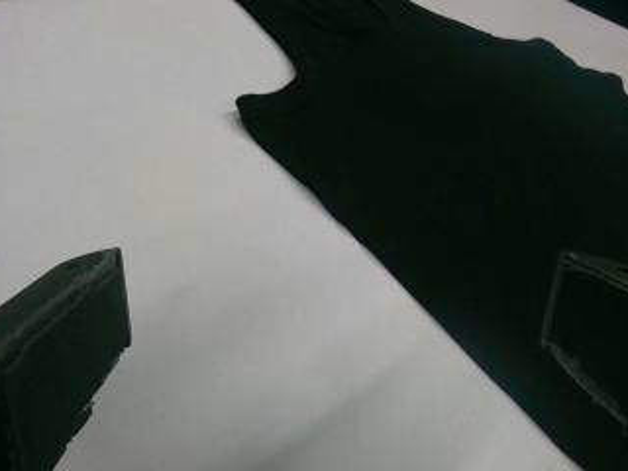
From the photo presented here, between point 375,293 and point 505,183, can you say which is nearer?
point 375,293

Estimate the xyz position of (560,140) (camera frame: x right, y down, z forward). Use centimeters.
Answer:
(18.2, -7.0, 32.0)

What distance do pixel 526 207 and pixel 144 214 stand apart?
21.5 cm

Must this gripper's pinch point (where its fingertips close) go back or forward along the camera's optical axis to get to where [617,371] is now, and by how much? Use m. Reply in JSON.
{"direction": "back", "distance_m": 0.039}

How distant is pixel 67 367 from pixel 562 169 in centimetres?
31.4

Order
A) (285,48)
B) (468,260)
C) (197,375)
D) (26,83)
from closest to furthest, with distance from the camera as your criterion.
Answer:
(197,375), (468,260), (26,83), (285,48)

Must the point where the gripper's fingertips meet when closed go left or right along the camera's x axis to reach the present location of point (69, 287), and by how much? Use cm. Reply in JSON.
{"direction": "left", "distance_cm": 4.7}

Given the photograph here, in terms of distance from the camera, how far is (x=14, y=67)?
0.250m

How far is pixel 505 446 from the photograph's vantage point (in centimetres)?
15.9

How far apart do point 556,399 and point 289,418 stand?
0.360ft

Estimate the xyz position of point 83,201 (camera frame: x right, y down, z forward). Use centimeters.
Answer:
(-10.8, -1.6, 19.4)

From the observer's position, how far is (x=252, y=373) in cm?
15.7

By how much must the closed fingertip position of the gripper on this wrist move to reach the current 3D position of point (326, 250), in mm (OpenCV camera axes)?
(1, -1, 91)

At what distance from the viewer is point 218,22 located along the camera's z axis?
344 millimetres

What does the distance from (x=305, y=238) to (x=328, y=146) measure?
7.6cm

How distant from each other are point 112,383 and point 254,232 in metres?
0.089

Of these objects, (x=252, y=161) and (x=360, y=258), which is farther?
(x=252, y=161)

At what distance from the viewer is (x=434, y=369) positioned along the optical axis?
0.572 feet

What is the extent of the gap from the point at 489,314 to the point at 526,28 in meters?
0.437

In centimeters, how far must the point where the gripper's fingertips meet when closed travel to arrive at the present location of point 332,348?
6.9

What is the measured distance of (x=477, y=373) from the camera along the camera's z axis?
6.99 inches

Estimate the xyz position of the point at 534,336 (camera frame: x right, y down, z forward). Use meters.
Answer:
(0.099, 0.045, 0.194)

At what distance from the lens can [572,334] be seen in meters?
0.084

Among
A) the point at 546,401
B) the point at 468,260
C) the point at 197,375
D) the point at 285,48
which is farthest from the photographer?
the point at 285,48

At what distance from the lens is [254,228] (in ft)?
0.671

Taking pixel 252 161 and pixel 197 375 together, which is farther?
pixel 252 161

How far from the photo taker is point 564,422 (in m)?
0.169
